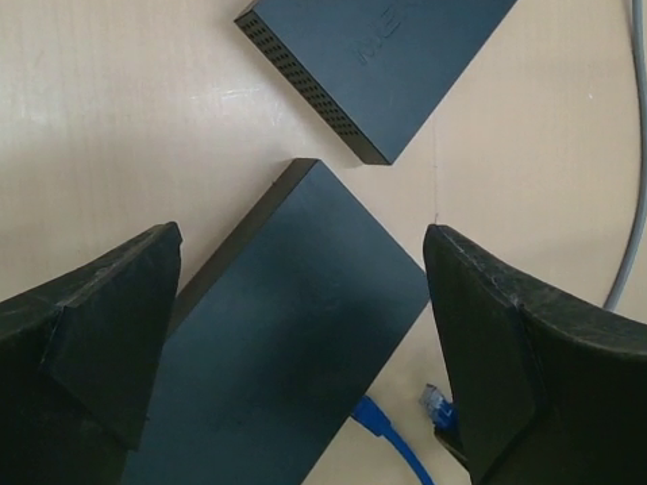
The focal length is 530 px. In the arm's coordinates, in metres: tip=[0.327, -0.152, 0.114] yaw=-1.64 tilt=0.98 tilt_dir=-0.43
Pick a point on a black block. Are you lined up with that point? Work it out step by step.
Black block: at (374, 20)
Where the gripper would land if lowered vertically: (206, 213)
Error right in the picture ≈ 0.073 m
Error up in the picture ≈ 0.089 m
Picture right, in the arm's axes = (cos(yaw), sin(yaw)) = (cos(-1.64), sin(-1.64)) = (-0.069, -0.998)
Picture up, in the arm's axes = (-sin(yaw), cos(yaw)) = (0.998, -0.069)
Move = error right × picture right + error up × picture up = 0.073 × (-0.069, -0.998) + 0.089 × (0.998, -0.069) = (0.084, -0.079) m
Target = tip + move = (0.327, -0.152) + (0.084, -0.079) = (0.411, -0.231) m
Length of the move = √(0.084² + (-0.079)²) = 0.115 m
Lined up (within 0.02 m)? 0.115 ≥ 0.02, so no
